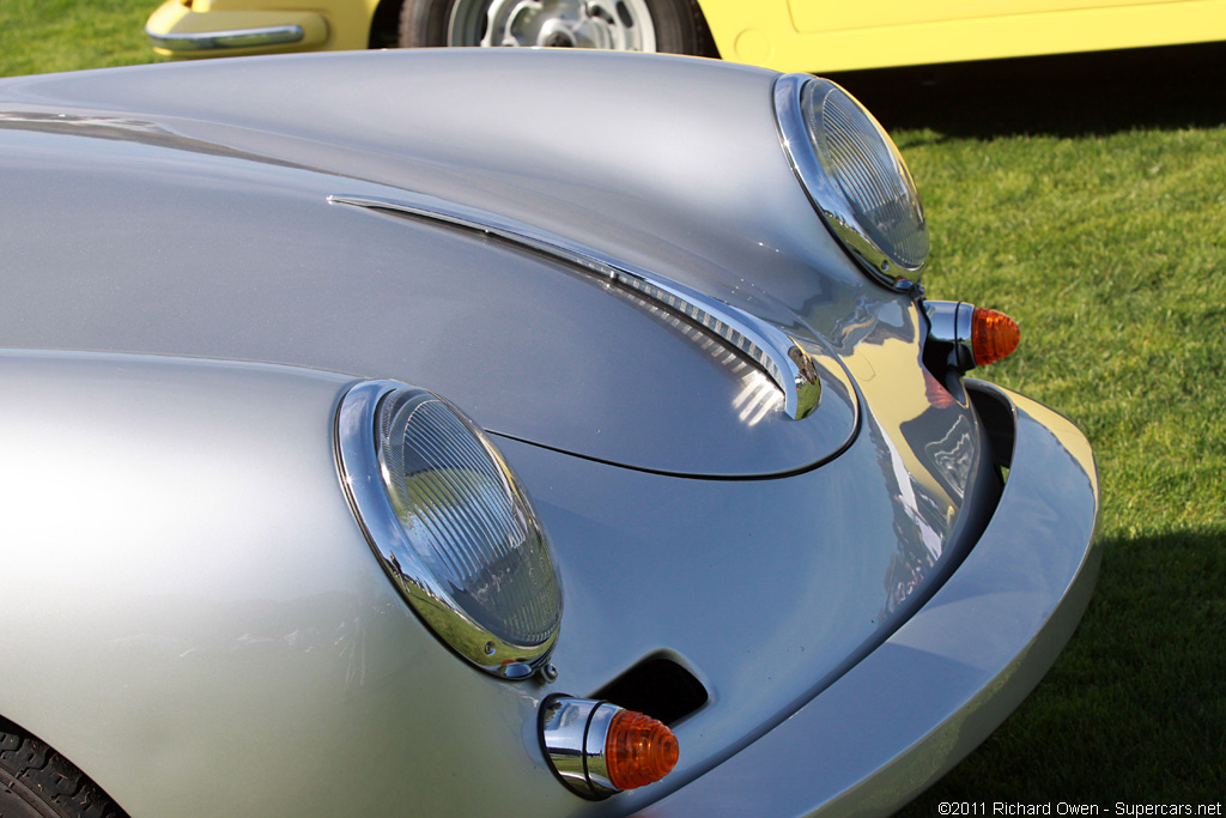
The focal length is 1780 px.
Q1. What size is the chrome turn signal base at pixel (604, 746) along its longest edge?
A1. The physical length of the chrome turn signal base at pixel (604, 746) comes to roughly 9 cm.

Q2. What size is the fluted headlight lens at pixel (451, 526) along its longest edge?
A2. The physical length of the fluted headlight lens at pixel (451, 526) comes to roughly 21 cm.

Q3. Let me know the depth of the chrome turn signal base at pixel (604, 746).
A3. Relative to the camera, the chrome turn signal base at pixel (604, 746) sits at a depth of 114 cm.

Q4. Of the chrome hood trim strip at pixel (644, 284) and the fluted headlight lens at pixel (451, 526), which lies nearer to the camera?
A4. Weighing the chrome hood trim strip at pixel (644, 284) against the fluted headlight lens at pixel (451, 526) for camera distance, the nearer is the fluted headlight lens.

Q5. Let's figure out how wide the chrome turn signal base at pixel (604, 746) is.
A5. Width-wise, the chrome turn signal base at pixel (604, 746) comes in at 6 cm.

Q6. Determine whether the orange turn signal lens at pixel (637, 751) is narrower than 3 cm.
A6. no

